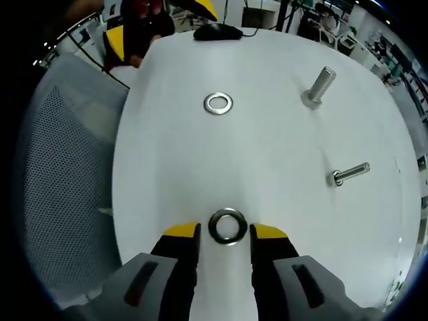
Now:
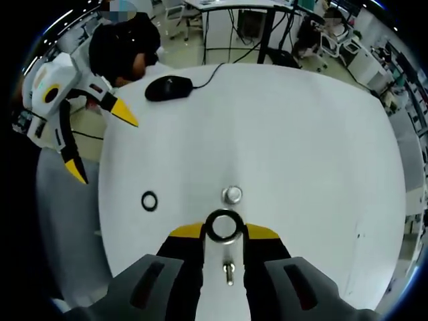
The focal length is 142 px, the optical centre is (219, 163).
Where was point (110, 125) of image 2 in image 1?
[147, 60]
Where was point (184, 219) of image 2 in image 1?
[270, 121]
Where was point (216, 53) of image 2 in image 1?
hidden
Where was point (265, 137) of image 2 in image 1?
[314, 71]
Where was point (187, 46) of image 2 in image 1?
hidden
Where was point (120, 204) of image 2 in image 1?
[160, 119]
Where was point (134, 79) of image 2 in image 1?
hidden
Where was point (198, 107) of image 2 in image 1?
[251, 46]
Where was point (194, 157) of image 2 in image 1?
[263, 71]
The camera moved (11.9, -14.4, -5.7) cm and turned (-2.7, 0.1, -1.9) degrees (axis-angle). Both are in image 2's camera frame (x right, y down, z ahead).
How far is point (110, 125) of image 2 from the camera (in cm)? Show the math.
Match in image 1: (147, 60)
Lens distortion: too large to triangulate
Depth by eye ≈ 26.3 cm
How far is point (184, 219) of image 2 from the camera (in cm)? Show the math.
Match in image 1: (270, 121)
Lens distortion: too large to triangulate
Depth by eye ≈ 21.0 cm
